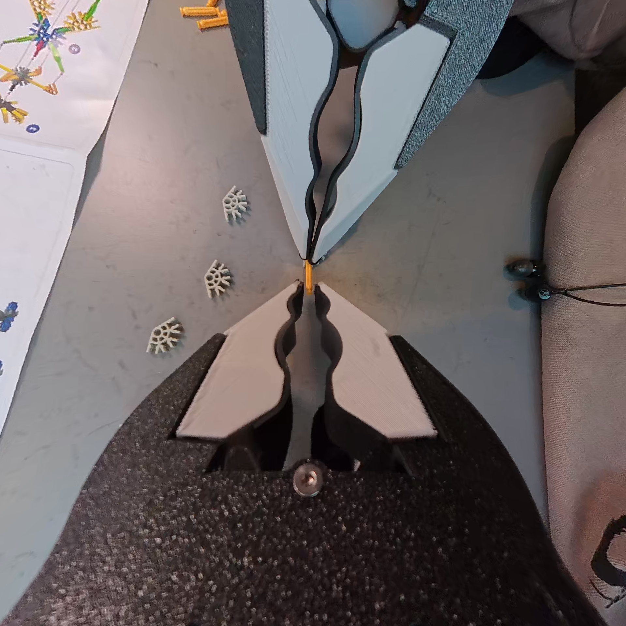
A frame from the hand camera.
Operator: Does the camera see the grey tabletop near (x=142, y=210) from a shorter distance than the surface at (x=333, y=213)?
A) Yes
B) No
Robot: B)
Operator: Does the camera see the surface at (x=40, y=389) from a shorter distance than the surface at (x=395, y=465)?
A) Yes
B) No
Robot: B)
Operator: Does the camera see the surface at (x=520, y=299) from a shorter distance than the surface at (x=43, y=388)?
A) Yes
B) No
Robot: B)
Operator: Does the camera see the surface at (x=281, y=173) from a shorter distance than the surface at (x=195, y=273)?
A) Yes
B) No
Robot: A)
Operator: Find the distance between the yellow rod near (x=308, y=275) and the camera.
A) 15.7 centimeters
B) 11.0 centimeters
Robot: A)
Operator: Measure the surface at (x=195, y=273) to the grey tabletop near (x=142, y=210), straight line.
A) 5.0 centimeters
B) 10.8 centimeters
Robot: A)
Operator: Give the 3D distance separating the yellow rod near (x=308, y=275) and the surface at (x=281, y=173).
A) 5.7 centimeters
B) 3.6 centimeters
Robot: A)
